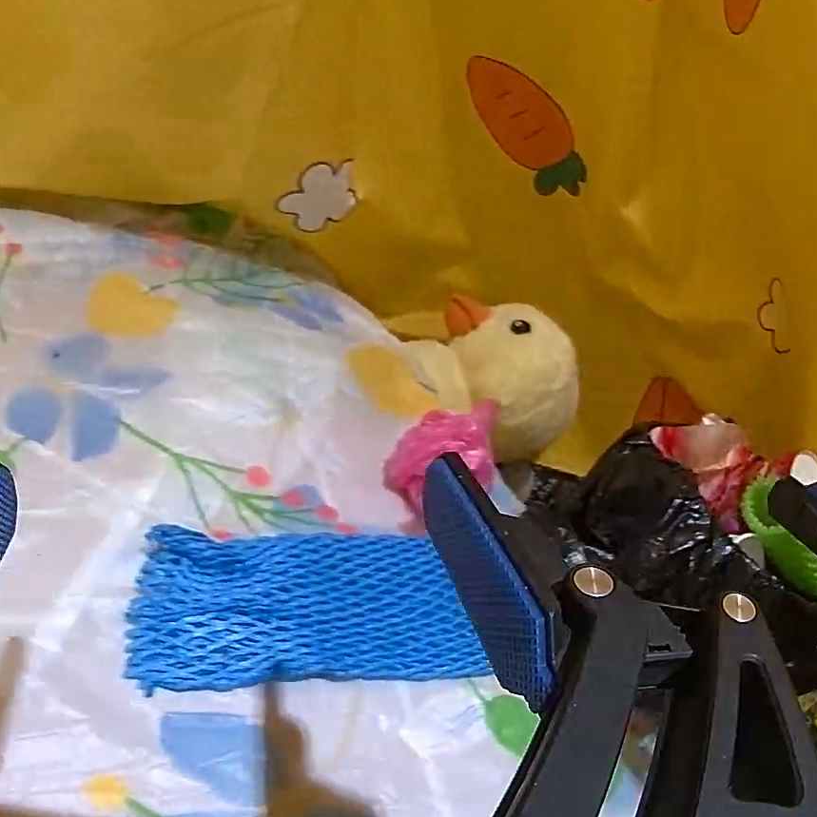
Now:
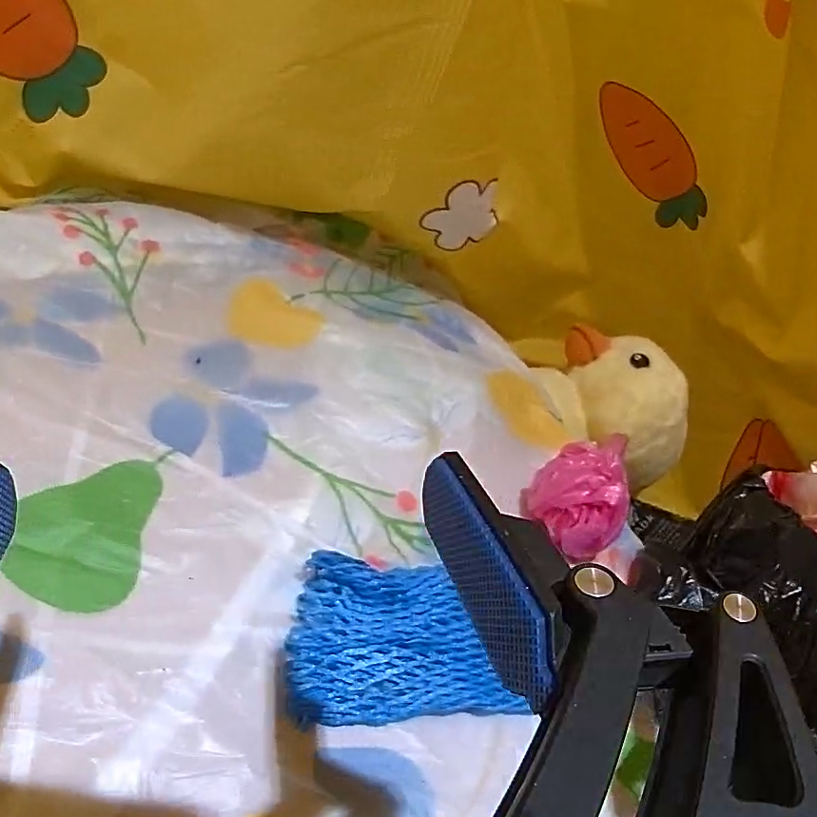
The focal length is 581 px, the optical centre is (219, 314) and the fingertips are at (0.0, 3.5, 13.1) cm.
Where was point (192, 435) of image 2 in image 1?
[45, 423]
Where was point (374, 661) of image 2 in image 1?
[213, 628]
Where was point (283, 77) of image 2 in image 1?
[134, 76]
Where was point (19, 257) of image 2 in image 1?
out of view
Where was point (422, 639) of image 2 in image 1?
[262, 606]
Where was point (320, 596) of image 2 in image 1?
[160, 568]
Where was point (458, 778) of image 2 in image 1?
[315, 743]
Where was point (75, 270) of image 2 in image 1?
out of view
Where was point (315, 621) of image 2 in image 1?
[154, 591]
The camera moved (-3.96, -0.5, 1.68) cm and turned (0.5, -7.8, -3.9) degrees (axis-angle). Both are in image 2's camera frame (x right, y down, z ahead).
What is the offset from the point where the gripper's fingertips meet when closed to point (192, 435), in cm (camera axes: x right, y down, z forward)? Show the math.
Match in image 1: (45, 423)
Lens distortion: too large to triangulate
Depth ≈ 27.5 cm
Right of the camera = (x - centre x) × depth / focal length = (192 - 219) × 27.5 / 581 = -1.3 cm
Down from the camera = (y - centre y) × depth / focal length = (435 - 314) × 27.5 / 581 = 5.7 cm
Offset = (right, down, depth) - fingertips = (-1.3, 5.7, 27.5) - (0.0, 3.5, 13.1) = (-1.3, 2.2, 14.4) cm
Between the fingers? no
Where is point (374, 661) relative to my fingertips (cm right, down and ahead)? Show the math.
Match in image 1: (213, 628)
Lens distortion: too large to triangulate
Depth ≈ 17.7 cm
Right of the camera ≈ 5.6 cm
Down from the camera ≈ 12.5 cm
Offset = (right, down, depth) - fingertips = (5.6, 12.5, 17.7) - (0.0, 3.5, 13.1) = (5.6, 9.0, 4.6) cm
Between the fingers? no
